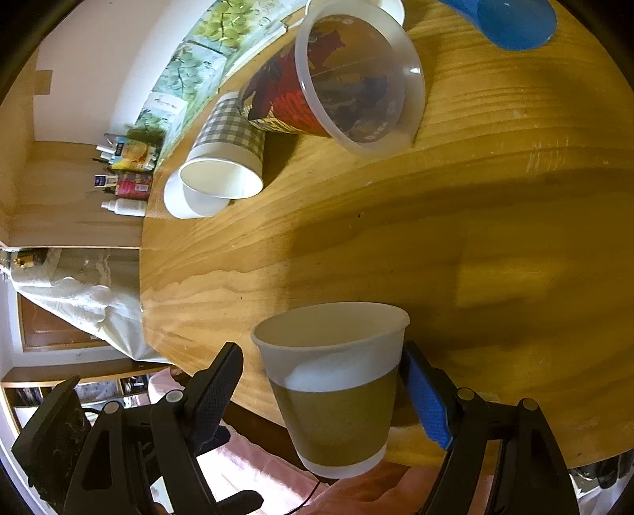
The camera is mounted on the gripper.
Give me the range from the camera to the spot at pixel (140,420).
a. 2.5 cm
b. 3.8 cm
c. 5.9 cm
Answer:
c. 5.9 cm
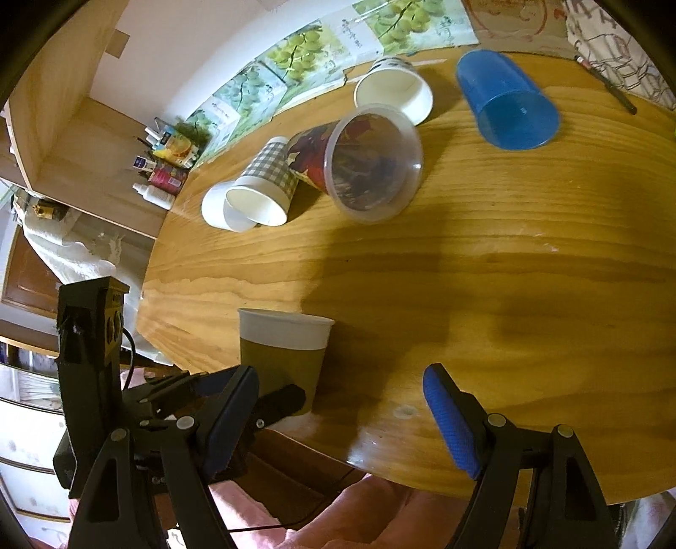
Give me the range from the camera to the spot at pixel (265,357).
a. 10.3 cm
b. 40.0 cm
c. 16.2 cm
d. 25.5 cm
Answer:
c. 16.2 cm
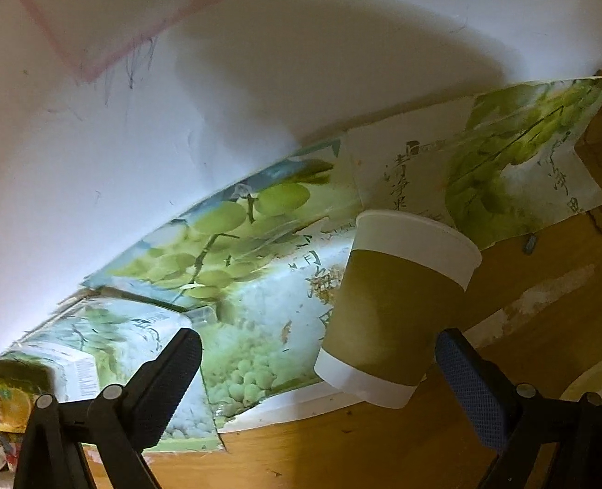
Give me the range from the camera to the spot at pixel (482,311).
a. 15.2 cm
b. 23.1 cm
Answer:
a. 15.2 cm
